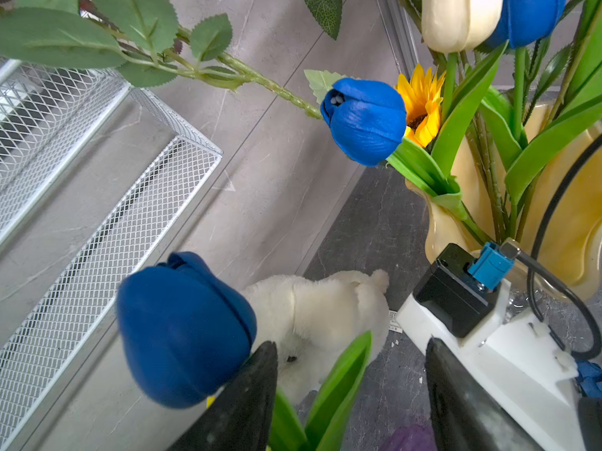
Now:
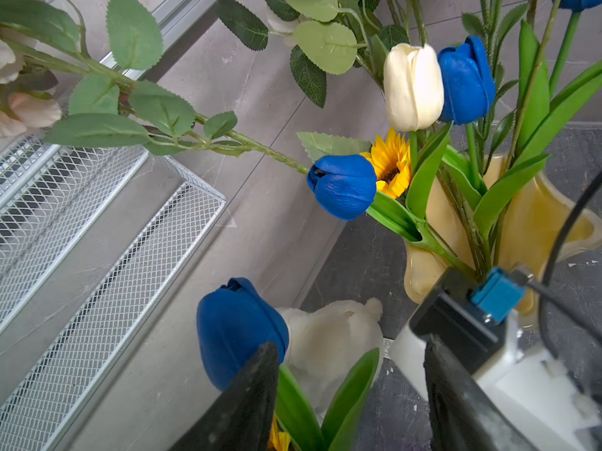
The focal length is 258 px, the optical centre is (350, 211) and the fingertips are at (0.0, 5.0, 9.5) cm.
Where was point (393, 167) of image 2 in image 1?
[421, 110]
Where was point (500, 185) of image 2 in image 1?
[549, 134]
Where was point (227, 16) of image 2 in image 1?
out of view
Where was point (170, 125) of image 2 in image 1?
[146, 34]
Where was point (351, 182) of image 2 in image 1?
[377, 113]
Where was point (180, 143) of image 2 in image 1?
[161, 64]
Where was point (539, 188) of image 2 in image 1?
[593, 140]
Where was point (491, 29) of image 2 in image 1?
out of view
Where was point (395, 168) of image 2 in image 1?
[423, 112]
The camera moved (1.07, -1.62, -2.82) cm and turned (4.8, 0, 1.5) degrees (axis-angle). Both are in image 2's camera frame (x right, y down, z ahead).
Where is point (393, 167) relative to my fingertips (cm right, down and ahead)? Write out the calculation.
In image 1: (421, 110)
Lens distortion: small, but non-square pixels can throw off triangulation
Depth ≈ 20.2 cm
Right of the camera = (x − centre x) × depth / focal length = (393 − 350) × 20.2 / 258 = 3.4 cm
Down from the camera = (y − centre y) × depth / focal length = (167 − 211) × 20.2 / 258 = -3.4 cm
From the fingertips = (right, down, depth) − fingertips = (3.4, -3.4, 20.2) − (0.0, 5.0, 9.5) = (3.4, -8.4, 10.7) cm
Would closing now pinch that exact spot? no
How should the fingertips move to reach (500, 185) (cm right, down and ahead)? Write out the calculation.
In image 1: (549, 134)
Lens distortion: small
Without the rotation = (549, 134) rotated by (-4.8, 0, -1.5) degrees = (543, 152)
Shift in x = 543 − 500 = 43 px
Pixels from centre = 543 − 350 = 193 px
Depth = (focal length × move right − pixels from centre × move ahead) / shift = (258 × 1.07 − 193 × (-2.82)) / 43 = (276.06 − (-544.26)) / 43 = 820.32 / 43 = 19.1 cm
Right of the camera ≈ 11.2 cm
Down from the camera ≈ -1.8 cm
From the fingertips = (right, down, depth) − fingertips = (11.2, -1.8, 19.1) − (0.0, 5.0, 9.5) = (11.2, -6.8, 9.6) cm
Would closing now pinch that exact spot? no
